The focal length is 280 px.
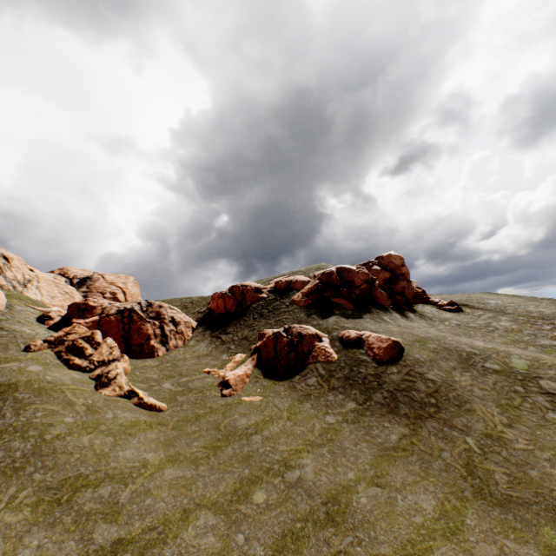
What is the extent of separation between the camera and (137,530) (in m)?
10.4

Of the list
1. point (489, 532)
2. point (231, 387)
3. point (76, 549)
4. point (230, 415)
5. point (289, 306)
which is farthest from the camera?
point (289, 306)

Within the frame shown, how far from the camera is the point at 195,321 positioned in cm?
3653

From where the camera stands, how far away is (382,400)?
18062mm

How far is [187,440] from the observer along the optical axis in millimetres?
15578

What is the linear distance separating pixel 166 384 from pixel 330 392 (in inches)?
495

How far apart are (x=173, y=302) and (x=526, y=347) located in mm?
46777

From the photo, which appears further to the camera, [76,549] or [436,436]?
[436,436]

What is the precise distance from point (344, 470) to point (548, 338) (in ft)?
97.3

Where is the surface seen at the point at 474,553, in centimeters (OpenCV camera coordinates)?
(688, 965, 973)

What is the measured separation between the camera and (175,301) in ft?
157

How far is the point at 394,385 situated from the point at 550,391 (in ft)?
33.1

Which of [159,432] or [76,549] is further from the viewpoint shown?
[159,432]

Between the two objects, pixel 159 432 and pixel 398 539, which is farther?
pixel 159 432

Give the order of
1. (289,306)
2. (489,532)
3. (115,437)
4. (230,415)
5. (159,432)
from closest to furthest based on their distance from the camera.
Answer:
(489,532), (115,437), (159,432), (230,415), (289,306)

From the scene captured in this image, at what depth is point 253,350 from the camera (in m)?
26.8

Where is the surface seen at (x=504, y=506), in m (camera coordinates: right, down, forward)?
(9.37, 9.48, 11.51)

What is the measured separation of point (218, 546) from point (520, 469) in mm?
13912

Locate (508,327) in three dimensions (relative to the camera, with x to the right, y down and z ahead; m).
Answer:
(26.60, 5.66, 32.06)

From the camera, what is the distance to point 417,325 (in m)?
30.6

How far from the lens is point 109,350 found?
22062 millimetres

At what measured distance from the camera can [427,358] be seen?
21.3 meters

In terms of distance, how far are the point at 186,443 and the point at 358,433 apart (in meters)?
9.69
